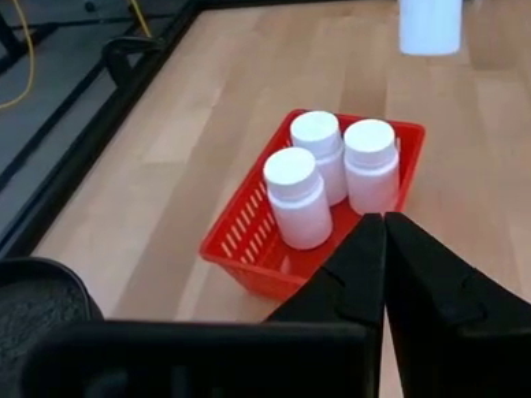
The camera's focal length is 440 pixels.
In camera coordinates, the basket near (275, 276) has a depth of 0.262 m.
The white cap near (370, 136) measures 0.035 m across.
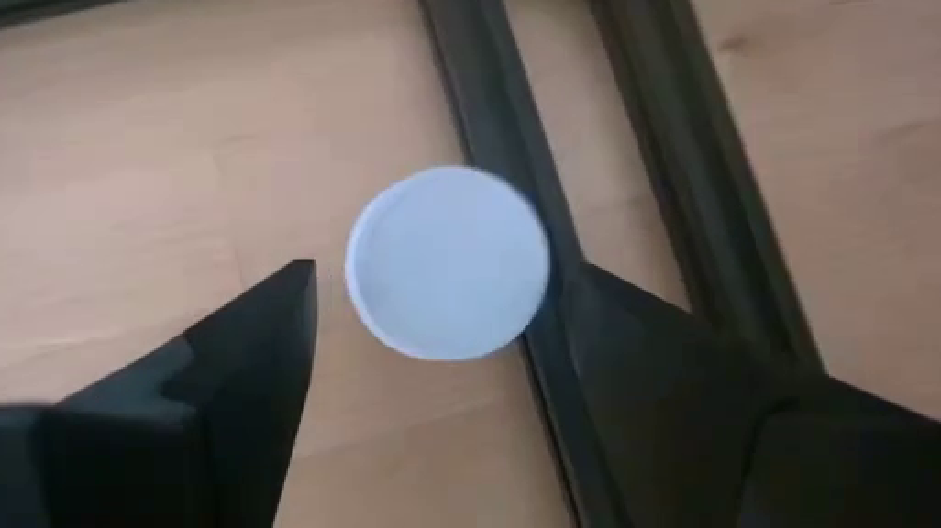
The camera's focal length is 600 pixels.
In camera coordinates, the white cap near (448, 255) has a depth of 0.103 m.
